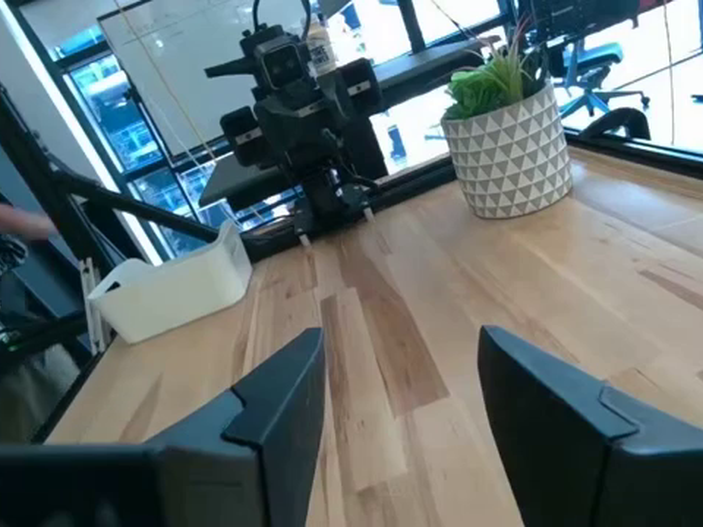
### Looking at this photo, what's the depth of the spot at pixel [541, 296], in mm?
roughly 398 millimetres

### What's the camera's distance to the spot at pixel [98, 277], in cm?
roughly 72.8 centimetres

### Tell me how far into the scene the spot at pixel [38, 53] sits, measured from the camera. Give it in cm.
roughly 277.8 centimetres

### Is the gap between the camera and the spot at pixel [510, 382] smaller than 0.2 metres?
yes

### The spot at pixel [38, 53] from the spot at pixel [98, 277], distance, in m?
roughly 2.794 metres

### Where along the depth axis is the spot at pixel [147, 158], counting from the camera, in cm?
roughly 309.2 centimetres

